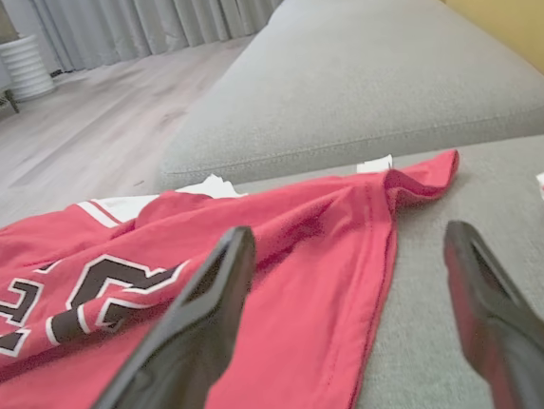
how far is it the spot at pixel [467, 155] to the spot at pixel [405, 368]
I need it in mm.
roughly 228mm

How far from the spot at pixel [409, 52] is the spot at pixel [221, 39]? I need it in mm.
roughly 3136mm

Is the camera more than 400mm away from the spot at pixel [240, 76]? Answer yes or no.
yes

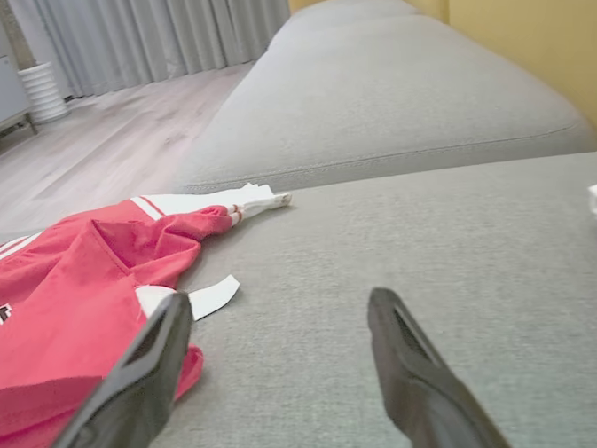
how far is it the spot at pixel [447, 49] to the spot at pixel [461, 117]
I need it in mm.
roughly 349mm

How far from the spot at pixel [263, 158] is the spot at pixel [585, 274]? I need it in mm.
roughly 418mm

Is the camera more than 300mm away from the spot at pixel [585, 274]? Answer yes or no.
no

